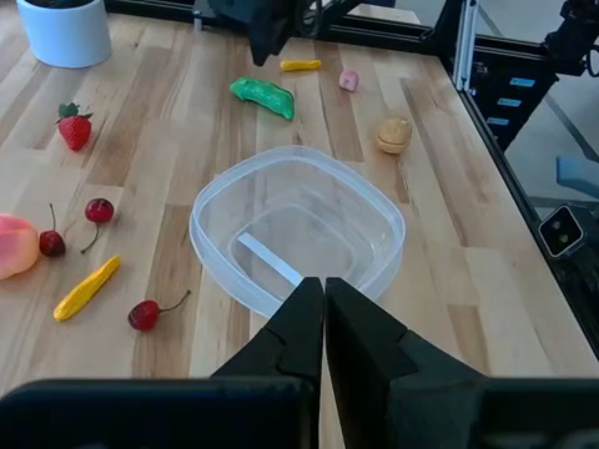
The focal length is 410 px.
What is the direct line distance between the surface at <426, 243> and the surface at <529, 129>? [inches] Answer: Around 82.8 in.
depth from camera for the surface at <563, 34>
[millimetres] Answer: Around 711 mm.
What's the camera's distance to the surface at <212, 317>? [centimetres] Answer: Around 33.5 cm.
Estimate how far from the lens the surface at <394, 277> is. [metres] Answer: Around 0.392 m.
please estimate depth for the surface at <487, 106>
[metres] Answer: Around 0.783 m.
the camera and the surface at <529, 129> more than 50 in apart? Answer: Yep.
